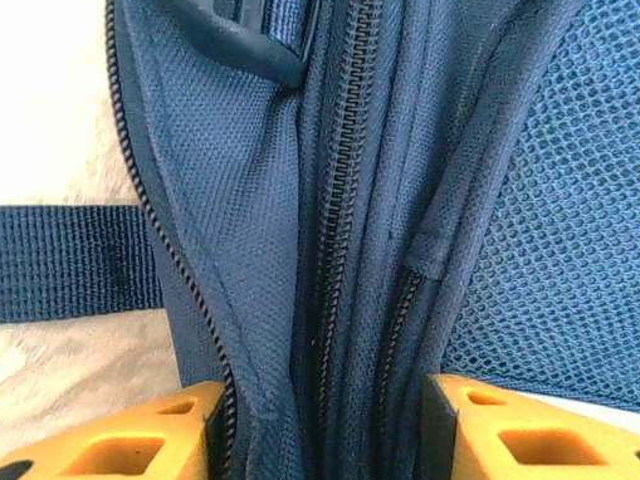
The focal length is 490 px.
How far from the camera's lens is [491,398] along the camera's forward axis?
81 millimetres

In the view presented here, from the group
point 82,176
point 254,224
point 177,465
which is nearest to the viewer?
point 177,465

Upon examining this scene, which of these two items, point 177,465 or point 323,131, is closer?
point 177,465

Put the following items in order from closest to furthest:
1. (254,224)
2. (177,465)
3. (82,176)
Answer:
(177,465), (254,224), (82,176)

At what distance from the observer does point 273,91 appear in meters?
0.10

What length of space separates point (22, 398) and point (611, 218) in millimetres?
123

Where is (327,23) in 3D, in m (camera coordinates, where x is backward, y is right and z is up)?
(-0.094, 0.001, 0.042)

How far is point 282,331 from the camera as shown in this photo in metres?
0.09

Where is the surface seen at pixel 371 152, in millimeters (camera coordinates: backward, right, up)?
(-92, 10, 16)

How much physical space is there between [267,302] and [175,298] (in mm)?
17

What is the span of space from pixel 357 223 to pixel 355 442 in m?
0.04

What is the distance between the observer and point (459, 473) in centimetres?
7.2

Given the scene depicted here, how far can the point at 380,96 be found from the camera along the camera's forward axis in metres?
0.09

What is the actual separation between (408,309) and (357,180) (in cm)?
2.7

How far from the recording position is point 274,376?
80mm

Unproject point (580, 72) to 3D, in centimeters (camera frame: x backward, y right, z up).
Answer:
(-8.9, 4.8, 3.1)

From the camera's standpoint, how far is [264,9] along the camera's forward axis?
0.09 m

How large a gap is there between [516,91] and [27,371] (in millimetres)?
111

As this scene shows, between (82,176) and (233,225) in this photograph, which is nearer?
(233,225)

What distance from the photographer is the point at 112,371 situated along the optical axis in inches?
4.24

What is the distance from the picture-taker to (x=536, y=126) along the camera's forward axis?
0.295ft

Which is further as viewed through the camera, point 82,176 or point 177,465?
point 82,176

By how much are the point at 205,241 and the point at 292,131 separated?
3.1cm
